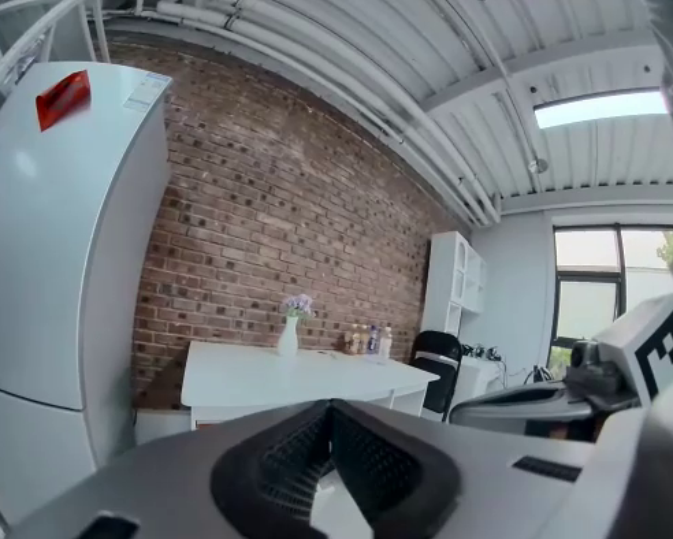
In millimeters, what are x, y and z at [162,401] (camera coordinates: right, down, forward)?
(-873, 624, 701)

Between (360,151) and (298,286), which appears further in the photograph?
(360,151)

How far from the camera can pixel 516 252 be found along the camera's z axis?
2.36 metres

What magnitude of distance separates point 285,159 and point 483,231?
2.96 m

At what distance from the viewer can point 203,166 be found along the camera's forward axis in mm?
928

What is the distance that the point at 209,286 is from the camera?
36.36 inches

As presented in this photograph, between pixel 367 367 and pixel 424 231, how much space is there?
1575mm

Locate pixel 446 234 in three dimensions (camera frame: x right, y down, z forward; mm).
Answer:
(1078, -365, 1922)

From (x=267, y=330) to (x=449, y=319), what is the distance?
5.180 ft

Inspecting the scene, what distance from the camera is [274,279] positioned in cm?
112.6

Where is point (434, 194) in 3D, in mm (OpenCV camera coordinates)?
(1132, -893, 2280)

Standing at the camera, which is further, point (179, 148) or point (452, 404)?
point (452, 404)

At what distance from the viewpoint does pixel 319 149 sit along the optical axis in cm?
135.9

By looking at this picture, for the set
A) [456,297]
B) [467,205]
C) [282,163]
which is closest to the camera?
[282,163]

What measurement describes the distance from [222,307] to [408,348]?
1.66m

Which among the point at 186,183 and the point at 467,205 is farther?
the point at 467,205

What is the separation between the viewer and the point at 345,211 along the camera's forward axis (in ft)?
4.77

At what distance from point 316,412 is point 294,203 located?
1.26 metres

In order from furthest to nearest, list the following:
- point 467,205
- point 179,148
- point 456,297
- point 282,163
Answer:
point 467,205 > point 456,297 > point 282,163 > point 179,148

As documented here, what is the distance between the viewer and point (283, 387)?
58.6 centimetres

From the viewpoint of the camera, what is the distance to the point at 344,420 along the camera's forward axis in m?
0.09

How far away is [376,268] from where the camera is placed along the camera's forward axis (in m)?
1.61

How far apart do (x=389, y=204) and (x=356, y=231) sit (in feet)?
1.60
